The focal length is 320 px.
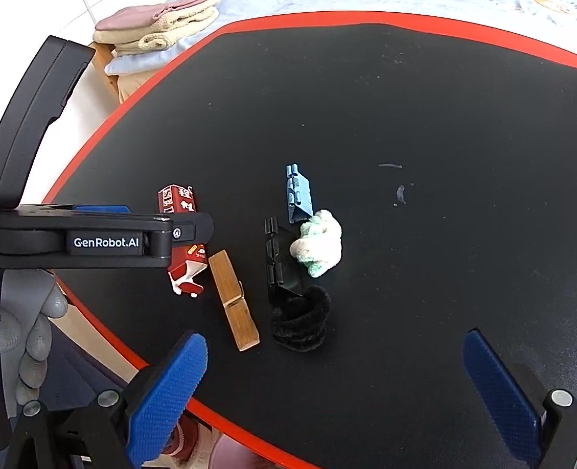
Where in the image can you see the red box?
(179, 200)

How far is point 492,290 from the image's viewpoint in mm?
135

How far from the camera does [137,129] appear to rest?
0.337m

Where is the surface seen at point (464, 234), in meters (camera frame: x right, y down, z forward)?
(0.098, -0.001, 0.157)

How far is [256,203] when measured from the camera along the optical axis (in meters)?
0.212

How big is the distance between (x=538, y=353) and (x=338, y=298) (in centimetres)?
11.0

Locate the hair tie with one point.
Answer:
(302,317)

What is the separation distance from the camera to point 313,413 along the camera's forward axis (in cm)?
12.9

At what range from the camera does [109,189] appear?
282 millimetres

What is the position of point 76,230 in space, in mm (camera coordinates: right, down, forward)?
(-84, -2, 103)

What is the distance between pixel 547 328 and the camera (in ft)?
0.373

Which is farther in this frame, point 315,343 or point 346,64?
point 346,64

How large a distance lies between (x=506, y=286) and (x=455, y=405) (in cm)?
6.8

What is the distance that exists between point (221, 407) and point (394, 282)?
0.365ft

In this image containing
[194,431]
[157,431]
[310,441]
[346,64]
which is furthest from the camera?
[194,431]

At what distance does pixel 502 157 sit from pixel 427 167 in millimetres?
60

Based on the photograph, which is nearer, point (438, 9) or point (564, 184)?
point (564, 184)

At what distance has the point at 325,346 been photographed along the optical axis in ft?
0.480

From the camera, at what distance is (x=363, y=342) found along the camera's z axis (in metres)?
0.142

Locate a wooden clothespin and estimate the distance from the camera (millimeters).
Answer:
(233, 299), 166 millimeters
